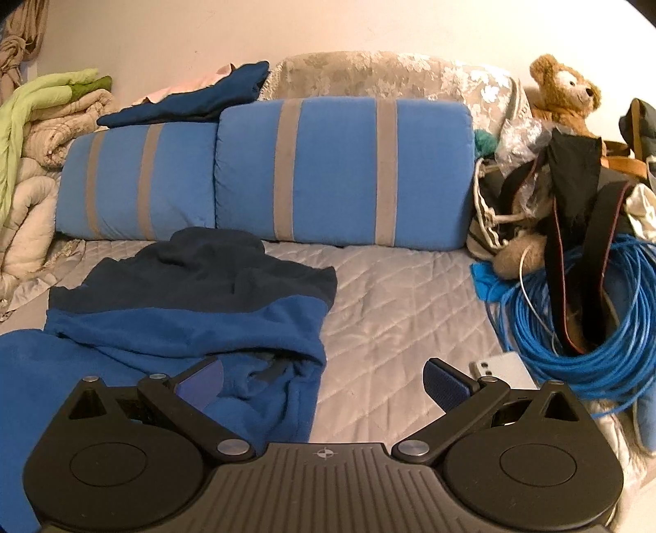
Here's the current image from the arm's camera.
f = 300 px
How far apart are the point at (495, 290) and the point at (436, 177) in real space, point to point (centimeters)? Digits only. 24.6
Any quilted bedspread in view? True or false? True
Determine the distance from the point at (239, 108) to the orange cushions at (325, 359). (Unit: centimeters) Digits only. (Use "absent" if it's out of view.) absent
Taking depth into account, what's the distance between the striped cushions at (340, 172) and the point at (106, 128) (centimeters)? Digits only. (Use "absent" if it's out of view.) 71.8
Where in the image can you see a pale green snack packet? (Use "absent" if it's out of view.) absent
